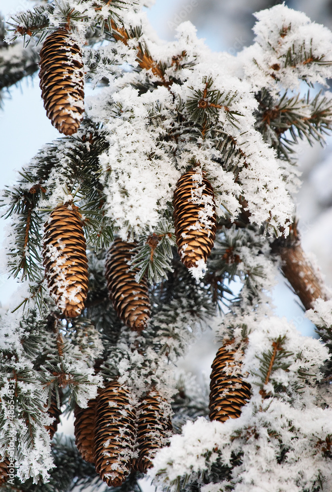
Query: I need the width of the hanging pine cone at (66, 259). Report lengths in cm. Reply in plain English.
Result: About 4.2 cm across.
Query: distance camera the hanging pine cone at (66, 259)
Report lengths in cm. Reply in plain English.
Result: It's roughly 52.2 cm from the lens.
Query: Give an estimate of the overall length of the hanging pine cone at (66, 259). Report lengths in cm. Reply in plain English.
Result: Probably 10.8 cm.
